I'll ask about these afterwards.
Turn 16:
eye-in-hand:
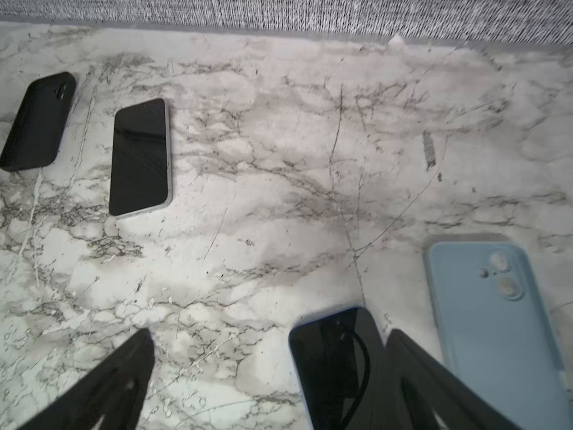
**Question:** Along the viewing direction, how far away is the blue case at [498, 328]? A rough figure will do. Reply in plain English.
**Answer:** The blue case at [498, 328] has a depth from the camera of 20 centimeters.

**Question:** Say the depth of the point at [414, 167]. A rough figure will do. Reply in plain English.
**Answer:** In camera coordinates, the point at [414, 167] has a depth of 25 centimeters.

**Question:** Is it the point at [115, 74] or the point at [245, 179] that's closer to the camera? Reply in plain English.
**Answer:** In this photo, of the point at [115, 74] and the point at [245, 179], the one closer to the camera is the point at [245, 179].

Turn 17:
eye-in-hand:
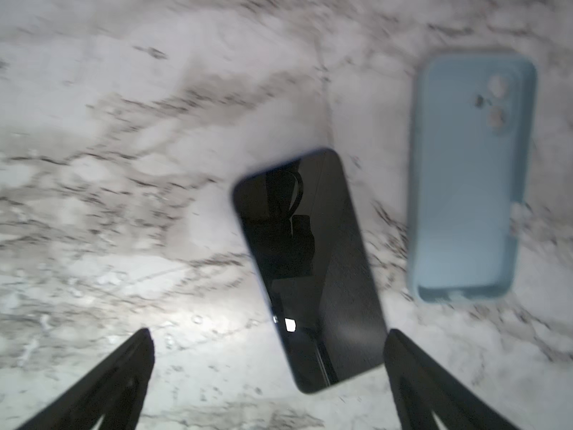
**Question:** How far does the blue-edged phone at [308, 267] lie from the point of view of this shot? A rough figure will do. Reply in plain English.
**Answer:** The camera is separated from the blue-edged phone at [308, 267] by 16 centimeters.

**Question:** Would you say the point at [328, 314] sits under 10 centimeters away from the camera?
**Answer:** no

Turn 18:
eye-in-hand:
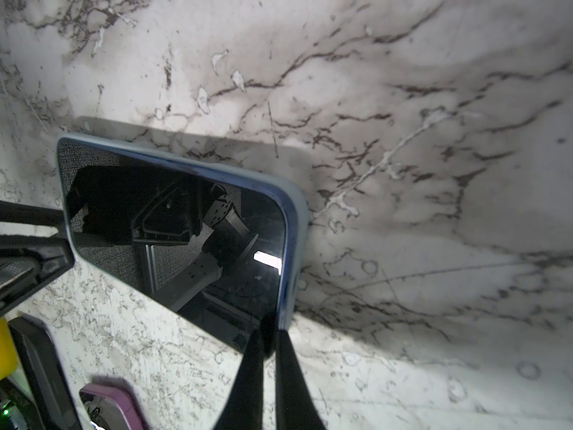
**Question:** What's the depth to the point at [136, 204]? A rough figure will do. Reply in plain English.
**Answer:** The distance from the camera to the point at [136, 204] is 11 centimeters.

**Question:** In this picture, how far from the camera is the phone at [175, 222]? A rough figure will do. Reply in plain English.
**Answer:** The depth at the phone at [175, 222] is 10 centimeters.

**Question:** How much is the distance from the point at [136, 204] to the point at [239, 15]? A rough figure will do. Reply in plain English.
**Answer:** The 3D distance between the point at [136, 204] and the point at [239, 15] comes to 9 centimeters.

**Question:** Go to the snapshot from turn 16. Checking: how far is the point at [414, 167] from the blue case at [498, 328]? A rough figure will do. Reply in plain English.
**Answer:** Taking depth into account, the point at [414, 167] and the blue case at [498, 328] are 14 centimeters apart.

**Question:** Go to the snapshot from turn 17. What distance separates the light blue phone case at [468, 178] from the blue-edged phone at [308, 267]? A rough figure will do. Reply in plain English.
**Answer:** The light blue phone case at [468, 178] and the blue-edged phone at [308, 267] sit about 13 centimeters from each other.

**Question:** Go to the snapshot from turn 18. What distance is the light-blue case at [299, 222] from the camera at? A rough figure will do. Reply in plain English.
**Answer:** The distance from the camera to the light-blue case at [299, 222] is 9 centimeters.

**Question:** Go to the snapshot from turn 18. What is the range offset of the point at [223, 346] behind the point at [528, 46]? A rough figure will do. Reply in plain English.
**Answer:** The extra depth of the point at [223, 346] over the point at [528, 46] is 7 centimeters.

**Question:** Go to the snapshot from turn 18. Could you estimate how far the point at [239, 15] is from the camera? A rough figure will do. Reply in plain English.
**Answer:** The point at [239, 15] appears at a camera distance of 8 centimeters.

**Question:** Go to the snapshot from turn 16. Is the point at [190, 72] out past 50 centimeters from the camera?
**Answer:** no

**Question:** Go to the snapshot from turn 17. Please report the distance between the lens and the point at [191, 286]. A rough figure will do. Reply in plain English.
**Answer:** The point at [191, 286] appears at a camera distance of 15 centimeters.

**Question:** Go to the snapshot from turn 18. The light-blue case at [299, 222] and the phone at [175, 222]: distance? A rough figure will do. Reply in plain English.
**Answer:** Measured point to point, the light-blue case at [299, 222] and the phone at [175, 222] are 6 centimeters apart.

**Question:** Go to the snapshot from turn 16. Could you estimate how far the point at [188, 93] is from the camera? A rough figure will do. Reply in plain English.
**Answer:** Relative to the camera, the point at [188, 93] sits at a depth of 31 centimeters.

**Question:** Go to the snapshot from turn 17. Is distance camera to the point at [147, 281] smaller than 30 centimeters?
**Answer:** yes

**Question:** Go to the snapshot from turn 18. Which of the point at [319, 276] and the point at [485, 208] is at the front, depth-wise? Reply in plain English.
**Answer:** Looking at the point at [319, 276] and the point at [485, 208], what sits nearer the lens is the point at [485, 208].

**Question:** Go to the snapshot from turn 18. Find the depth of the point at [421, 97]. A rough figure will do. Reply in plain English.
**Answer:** The point at [421, 97] sits 7 centimeters from the camera.

